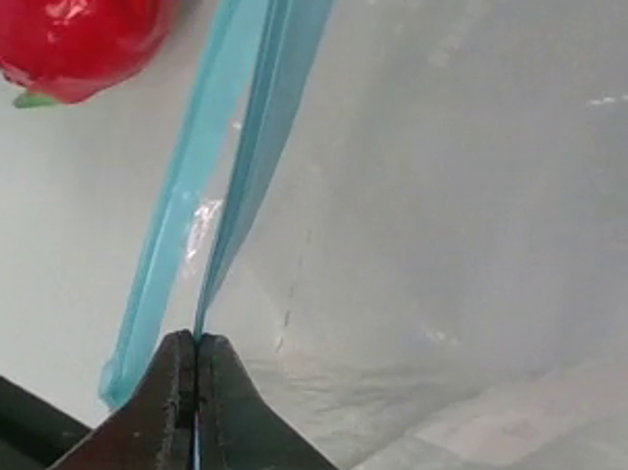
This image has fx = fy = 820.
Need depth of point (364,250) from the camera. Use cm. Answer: 37 centimeters
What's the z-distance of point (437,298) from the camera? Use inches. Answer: 14 inches
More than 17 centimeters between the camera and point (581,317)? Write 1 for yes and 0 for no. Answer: 1
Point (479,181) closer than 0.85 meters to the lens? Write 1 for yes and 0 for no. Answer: 1
